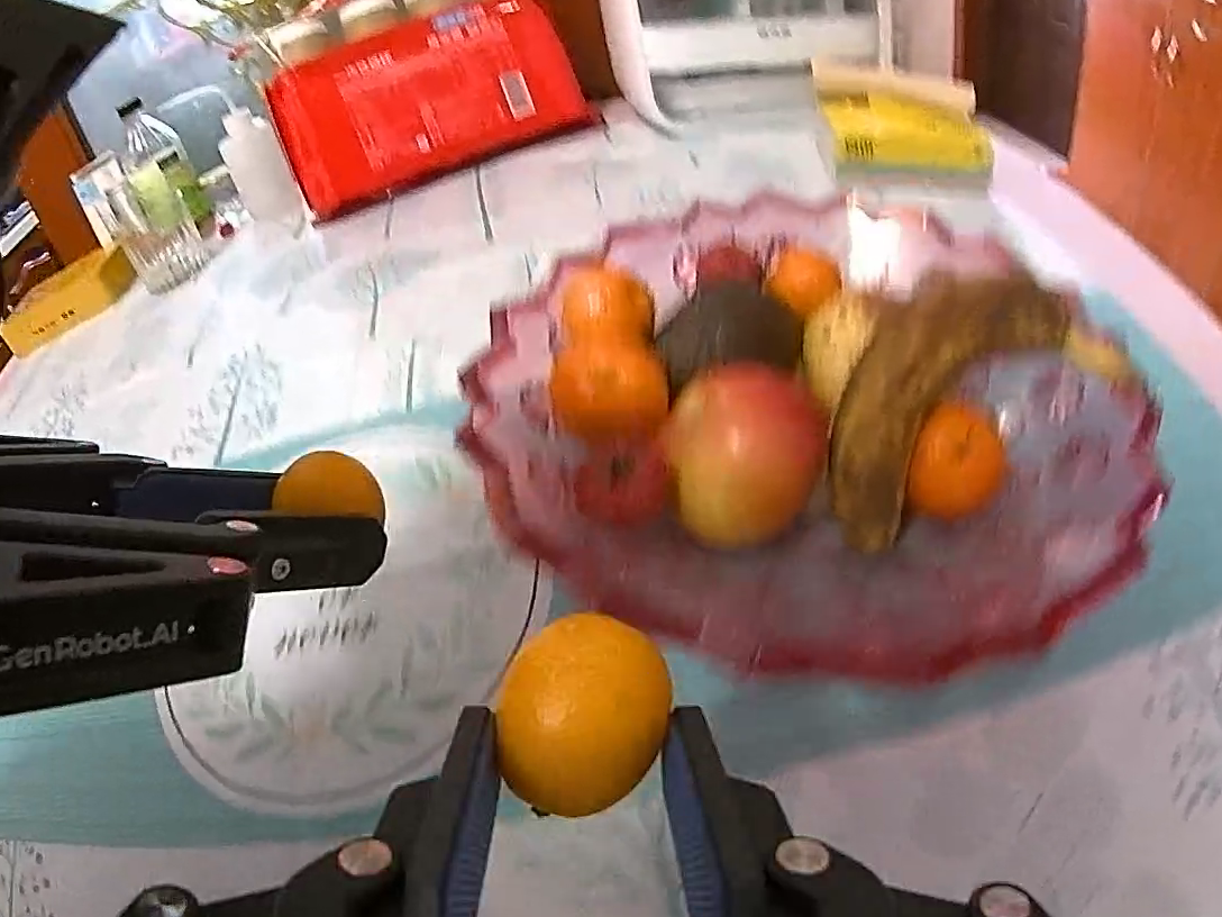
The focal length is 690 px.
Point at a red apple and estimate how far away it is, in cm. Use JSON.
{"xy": [742, 435], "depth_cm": 22.9}
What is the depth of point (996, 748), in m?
0.200
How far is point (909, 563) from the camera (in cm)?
23.8
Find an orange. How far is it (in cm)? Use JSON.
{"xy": [586, 693], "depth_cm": 11.1}
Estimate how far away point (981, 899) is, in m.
0.067
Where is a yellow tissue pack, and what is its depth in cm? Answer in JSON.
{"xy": [93, 282], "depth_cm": 57.8}
